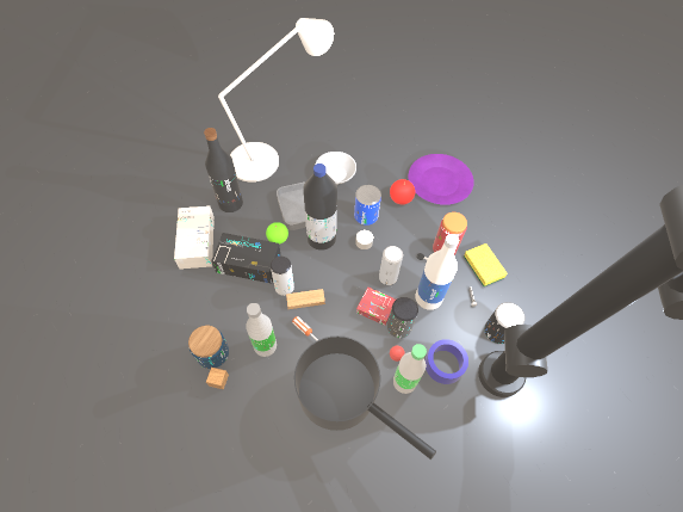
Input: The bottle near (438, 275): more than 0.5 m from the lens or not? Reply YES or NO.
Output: YES
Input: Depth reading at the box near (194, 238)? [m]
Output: 1.36 m
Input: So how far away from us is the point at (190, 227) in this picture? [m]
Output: 1.38 m
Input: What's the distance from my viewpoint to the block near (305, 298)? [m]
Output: 1.31 m
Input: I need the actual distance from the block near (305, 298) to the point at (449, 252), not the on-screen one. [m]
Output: 0.42 m
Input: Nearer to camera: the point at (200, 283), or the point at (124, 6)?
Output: the point at (200, 283)
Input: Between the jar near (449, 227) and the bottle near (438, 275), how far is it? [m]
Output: 0.19 m
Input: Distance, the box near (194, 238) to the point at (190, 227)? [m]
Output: 0.04 m
